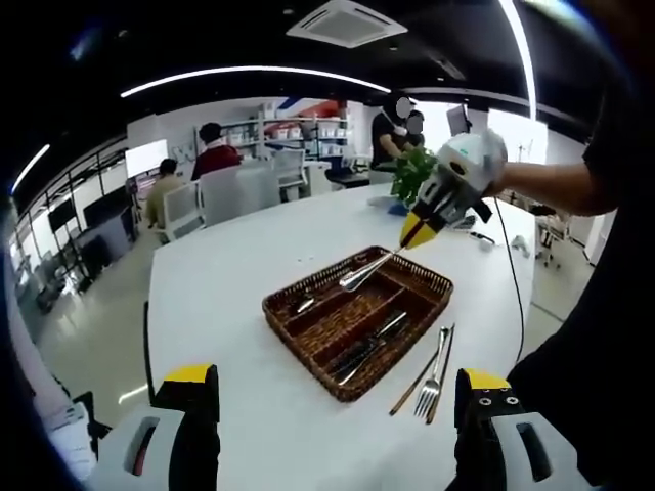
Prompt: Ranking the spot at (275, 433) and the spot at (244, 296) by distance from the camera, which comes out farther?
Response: the spot at (244, 296)

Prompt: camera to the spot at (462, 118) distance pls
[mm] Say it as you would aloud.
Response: one thousand four hundred thirty-eight millimetres

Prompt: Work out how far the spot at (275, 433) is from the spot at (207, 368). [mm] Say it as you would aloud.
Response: two hundred forty-two millimetres

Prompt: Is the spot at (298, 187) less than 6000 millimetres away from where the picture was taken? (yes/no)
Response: yes

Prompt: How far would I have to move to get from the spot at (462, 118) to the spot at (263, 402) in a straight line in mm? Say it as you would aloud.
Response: two thousand three hundred fifty-six millimetres

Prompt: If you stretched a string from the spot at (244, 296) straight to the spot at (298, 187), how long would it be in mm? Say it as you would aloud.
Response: two thousand seven hundred ninety millimetres

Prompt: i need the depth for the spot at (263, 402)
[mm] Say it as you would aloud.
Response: two hundred seventy-four millimetres

